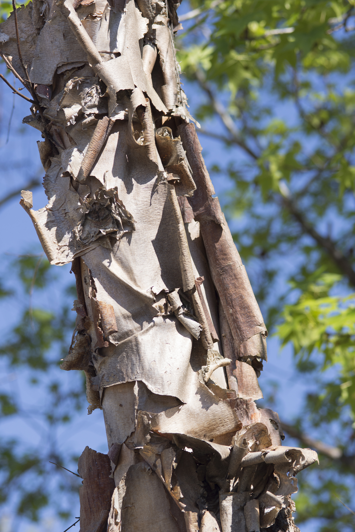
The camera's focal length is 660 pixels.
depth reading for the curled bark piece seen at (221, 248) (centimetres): 82.6
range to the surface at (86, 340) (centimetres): 77.9
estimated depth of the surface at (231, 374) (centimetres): 79.8
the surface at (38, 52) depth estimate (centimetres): 84.5
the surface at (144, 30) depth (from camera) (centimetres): 86.7
